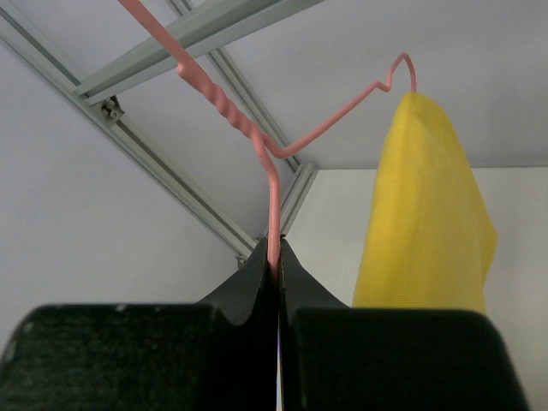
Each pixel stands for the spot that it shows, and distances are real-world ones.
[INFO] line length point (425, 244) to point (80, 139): 56.9 centimeters
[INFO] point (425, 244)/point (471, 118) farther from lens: point (471, 118)
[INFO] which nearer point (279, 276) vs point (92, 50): point (279, 276)
